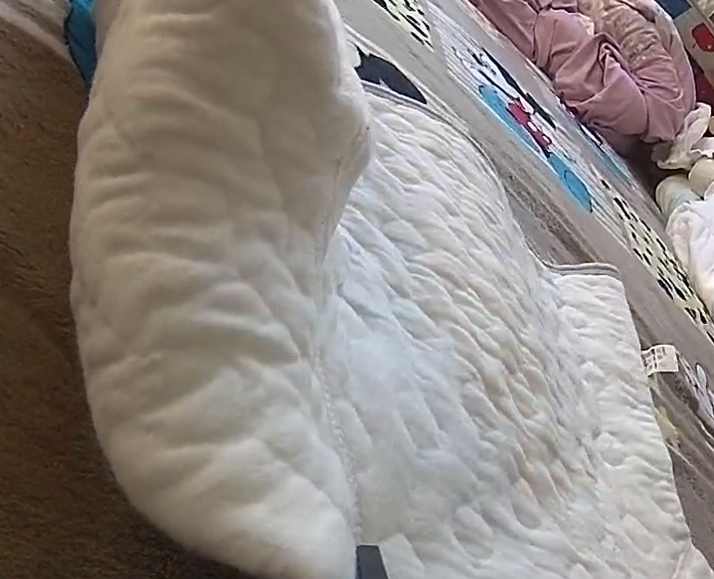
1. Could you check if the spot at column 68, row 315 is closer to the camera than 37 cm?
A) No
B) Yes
B) Yes
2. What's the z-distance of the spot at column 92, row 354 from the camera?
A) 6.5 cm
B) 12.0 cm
B) 12.0 cm
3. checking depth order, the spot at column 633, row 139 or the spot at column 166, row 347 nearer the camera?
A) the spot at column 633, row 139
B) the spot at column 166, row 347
B) the spot at column 166, row 347
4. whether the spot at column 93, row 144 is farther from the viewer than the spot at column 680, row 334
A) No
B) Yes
A) No
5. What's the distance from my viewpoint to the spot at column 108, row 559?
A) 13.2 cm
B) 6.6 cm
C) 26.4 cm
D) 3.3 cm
A) 13.2 cm
